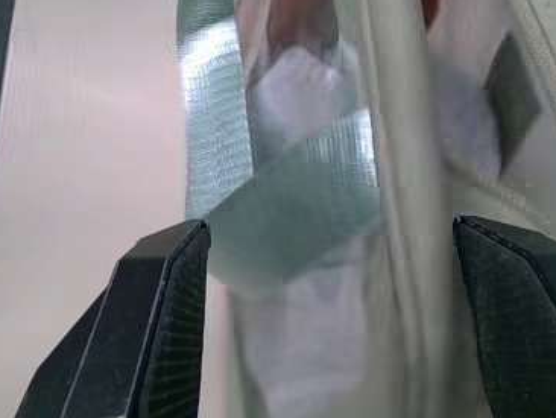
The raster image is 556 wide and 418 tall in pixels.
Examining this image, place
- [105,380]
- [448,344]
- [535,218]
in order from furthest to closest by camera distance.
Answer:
[535,218] > [448,344] > [105,380]

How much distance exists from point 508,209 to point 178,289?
7.2 cm

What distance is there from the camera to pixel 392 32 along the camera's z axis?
0.319 feet

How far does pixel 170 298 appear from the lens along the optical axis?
7.1cm

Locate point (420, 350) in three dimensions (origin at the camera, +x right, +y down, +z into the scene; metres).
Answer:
(0.020, 0.020, 0.087)

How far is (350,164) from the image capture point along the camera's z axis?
10.8 cm

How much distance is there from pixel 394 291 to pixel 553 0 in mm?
67

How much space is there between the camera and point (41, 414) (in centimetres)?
6.0

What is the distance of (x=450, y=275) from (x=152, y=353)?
0.149 feet

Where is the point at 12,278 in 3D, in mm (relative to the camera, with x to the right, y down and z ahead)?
(-100, 26, 227)

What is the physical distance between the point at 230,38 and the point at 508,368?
0.137m

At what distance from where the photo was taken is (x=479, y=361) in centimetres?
8.6

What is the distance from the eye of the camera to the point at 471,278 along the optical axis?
89 mm

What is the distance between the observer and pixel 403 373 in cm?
8.7

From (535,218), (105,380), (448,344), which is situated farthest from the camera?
(535,218)

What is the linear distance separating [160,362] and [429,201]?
4.7 cm

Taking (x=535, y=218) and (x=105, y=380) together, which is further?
(x=535, y=218)

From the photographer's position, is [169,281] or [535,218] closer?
[169,281]

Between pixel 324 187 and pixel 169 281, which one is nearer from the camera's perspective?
pixel 169 281

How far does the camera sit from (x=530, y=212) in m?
0.119

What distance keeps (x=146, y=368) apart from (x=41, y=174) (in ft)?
0.687

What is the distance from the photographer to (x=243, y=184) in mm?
136

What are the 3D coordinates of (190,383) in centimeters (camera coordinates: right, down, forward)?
(-1.1, 2.2, 7.5)
